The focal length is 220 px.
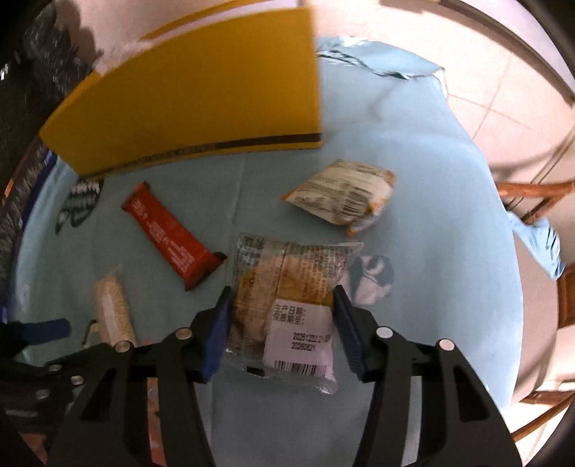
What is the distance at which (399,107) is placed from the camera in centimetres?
18.4

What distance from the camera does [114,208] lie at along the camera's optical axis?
0.186 meters

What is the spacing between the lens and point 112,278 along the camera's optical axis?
131 mm

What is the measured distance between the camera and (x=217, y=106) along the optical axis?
0.439 feet

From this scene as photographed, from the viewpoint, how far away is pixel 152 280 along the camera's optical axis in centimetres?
14.8

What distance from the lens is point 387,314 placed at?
0.384 feet

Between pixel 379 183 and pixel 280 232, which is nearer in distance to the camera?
pixel 379 183

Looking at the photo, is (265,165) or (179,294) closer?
(179,294)

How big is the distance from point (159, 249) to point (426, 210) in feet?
0.650

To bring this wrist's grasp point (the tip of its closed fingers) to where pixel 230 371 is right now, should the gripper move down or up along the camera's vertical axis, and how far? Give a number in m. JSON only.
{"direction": "down", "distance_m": 0.050}

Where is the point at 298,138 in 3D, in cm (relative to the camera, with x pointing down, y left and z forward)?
(-7.7, -1.1, 16.4)

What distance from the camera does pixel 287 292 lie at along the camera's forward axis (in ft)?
0.329

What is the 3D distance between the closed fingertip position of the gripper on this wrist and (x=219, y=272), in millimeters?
49

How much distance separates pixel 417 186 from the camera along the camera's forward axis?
14.7 cm

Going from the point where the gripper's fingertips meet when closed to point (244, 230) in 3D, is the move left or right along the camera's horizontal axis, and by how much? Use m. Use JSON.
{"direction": "left", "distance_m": 0.030}

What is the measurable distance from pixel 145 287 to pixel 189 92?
0.149 metres

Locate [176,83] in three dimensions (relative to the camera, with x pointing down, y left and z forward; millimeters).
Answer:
(-102, 73, 110)

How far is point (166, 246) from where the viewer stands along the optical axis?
0.142m

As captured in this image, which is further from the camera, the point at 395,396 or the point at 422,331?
the point at 422,331

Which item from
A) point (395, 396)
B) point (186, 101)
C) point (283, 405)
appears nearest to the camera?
point (395, 396)

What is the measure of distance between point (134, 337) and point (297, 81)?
0.214 meters

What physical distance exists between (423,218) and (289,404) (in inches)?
5.99

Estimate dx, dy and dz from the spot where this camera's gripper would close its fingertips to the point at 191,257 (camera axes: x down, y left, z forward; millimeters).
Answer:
(-22, 63, 6)

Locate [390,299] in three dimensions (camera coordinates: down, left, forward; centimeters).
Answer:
(3.9, -6.4, 12.0)

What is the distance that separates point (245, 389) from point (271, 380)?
0.72 inches

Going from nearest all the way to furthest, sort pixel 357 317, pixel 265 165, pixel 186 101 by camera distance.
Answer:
1. pixel 357 317
2. pixel 186 101
3. pixel 265 165

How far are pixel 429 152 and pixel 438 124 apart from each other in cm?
5.6
